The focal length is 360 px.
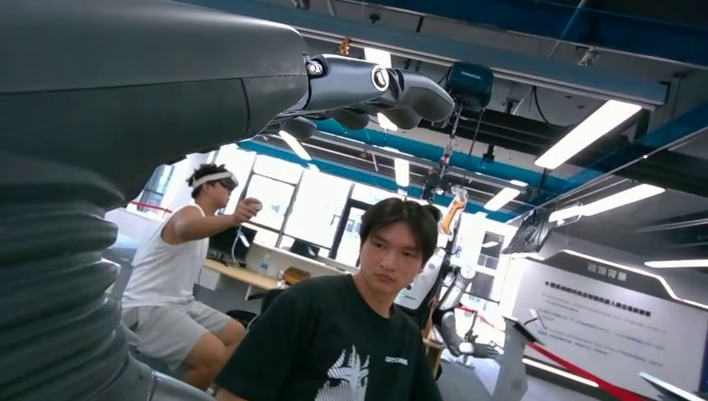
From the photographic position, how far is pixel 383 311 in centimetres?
78.7

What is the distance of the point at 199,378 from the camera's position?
51.53 inches

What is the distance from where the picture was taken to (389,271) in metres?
0.74
